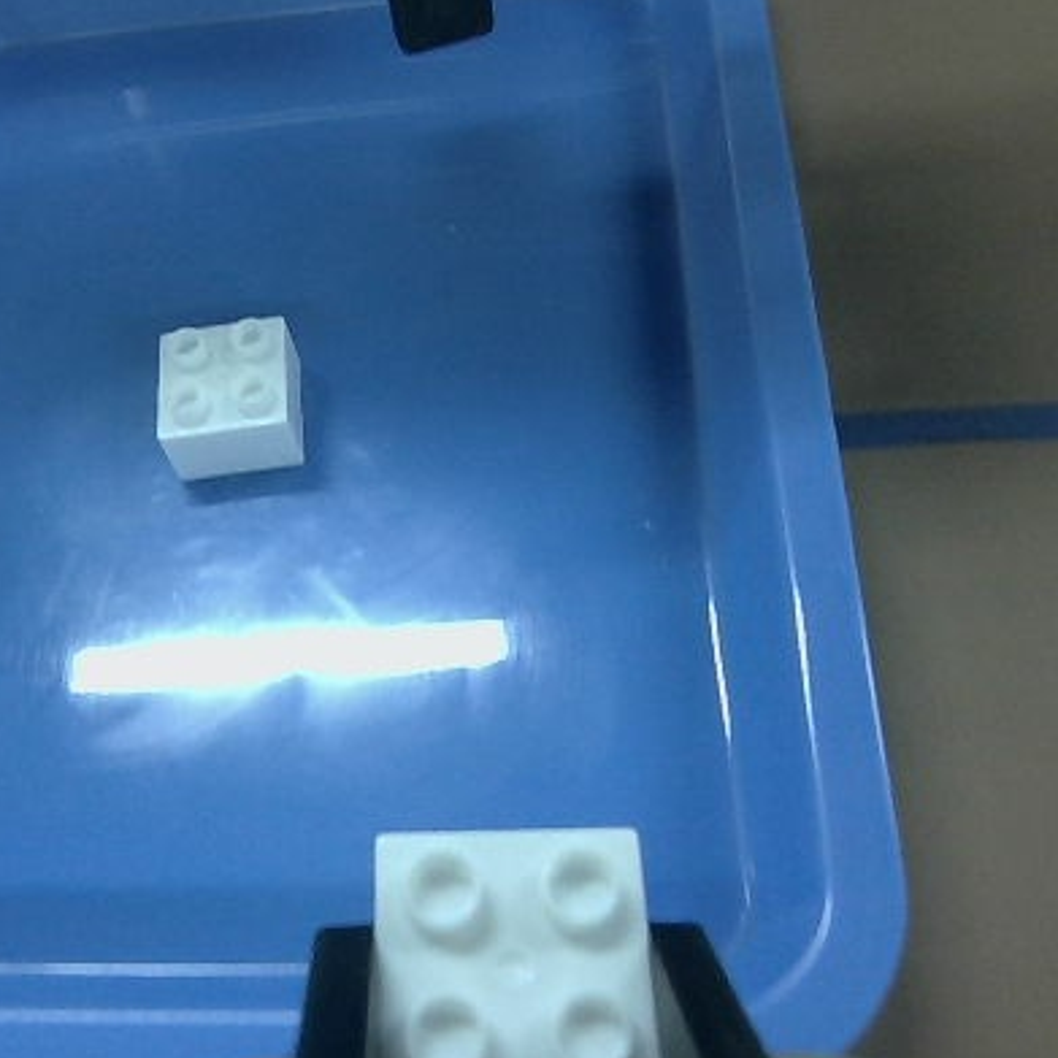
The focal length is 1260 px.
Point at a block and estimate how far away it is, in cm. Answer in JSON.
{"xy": [510, 991], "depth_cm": 14.5}
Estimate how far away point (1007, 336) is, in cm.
30.5
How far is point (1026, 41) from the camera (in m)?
0.348
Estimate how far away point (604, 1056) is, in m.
0.141
